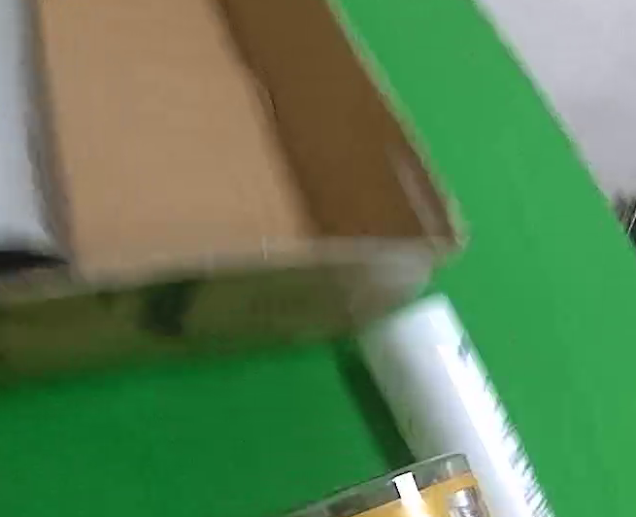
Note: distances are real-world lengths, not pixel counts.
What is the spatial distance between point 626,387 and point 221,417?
13.76 inches

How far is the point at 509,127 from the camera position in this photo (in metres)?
0.564

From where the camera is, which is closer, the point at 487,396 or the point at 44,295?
the point at 44,295

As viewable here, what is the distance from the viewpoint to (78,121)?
260 millimetres

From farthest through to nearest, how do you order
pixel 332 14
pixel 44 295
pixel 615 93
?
pixel 615 93 → pixel 332 14 → pixel 44 295

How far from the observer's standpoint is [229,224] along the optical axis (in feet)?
0.890

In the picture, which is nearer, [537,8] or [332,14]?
[332,14]

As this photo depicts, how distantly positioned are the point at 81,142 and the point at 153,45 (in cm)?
9.7

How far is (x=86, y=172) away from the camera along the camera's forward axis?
0.246 meters

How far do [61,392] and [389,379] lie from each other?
13.5 centimetres

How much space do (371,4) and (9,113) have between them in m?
0.476

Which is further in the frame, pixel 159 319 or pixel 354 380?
pixel 354 380

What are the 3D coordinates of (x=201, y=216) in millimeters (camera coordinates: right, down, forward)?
(-51, -20, 266)

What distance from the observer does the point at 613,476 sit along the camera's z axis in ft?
1.158

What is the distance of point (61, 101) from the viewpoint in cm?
26.2

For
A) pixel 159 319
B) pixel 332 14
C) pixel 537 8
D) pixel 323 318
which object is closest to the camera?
pixel 159 319

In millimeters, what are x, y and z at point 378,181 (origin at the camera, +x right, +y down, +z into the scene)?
(26, -35, 266)

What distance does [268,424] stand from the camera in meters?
0.232

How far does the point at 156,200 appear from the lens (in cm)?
25.7

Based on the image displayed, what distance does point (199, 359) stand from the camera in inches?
9.03

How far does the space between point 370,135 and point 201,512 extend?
0.584ft

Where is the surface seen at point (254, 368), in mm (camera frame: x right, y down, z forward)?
(-26, 45, 244)

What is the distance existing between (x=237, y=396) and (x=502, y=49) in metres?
0.656
